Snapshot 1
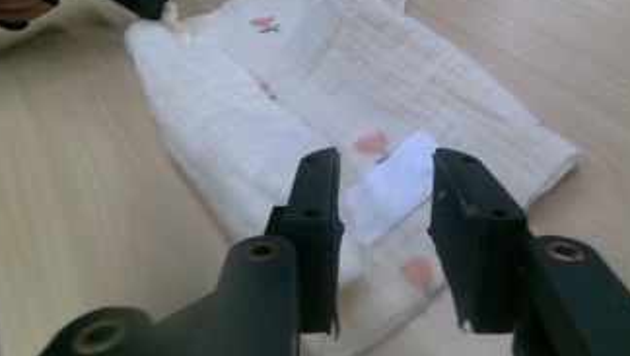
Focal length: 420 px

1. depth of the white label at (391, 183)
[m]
0.199
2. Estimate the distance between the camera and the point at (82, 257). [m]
0.216
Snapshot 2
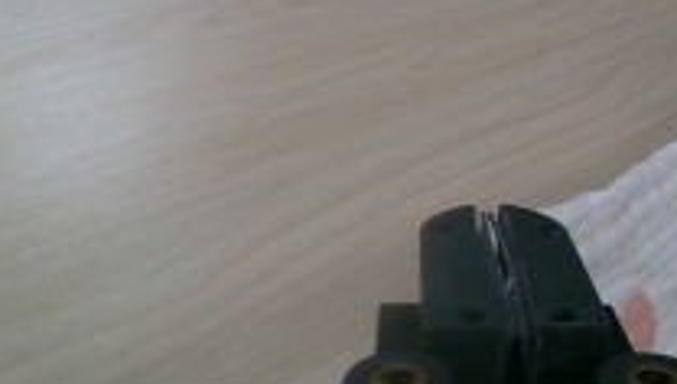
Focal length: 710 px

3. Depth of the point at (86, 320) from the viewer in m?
0.200
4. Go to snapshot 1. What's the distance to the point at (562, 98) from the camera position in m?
0.205
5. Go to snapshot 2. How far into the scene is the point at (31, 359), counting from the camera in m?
0.189
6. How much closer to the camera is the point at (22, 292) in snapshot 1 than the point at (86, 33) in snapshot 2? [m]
0.089
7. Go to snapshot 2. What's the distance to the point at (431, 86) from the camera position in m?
0.314
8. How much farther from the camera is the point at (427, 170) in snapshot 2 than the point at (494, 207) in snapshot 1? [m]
0.197
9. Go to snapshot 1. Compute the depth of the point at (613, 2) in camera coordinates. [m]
0.239
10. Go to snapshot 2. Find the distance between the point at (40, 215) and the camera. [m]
0.225
